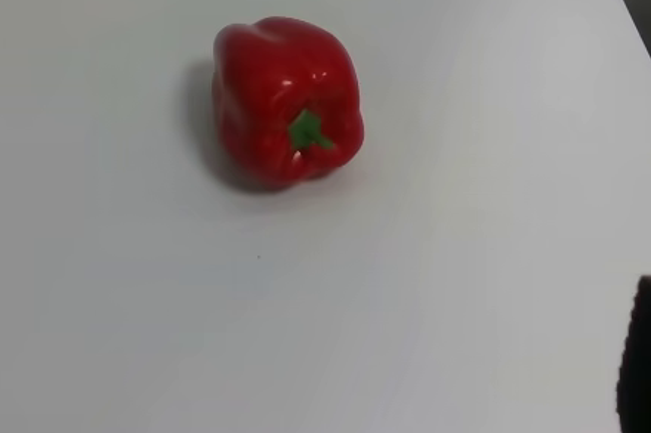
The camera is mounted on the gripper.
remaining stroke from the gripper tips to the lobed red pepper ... 29.1 centimeters.
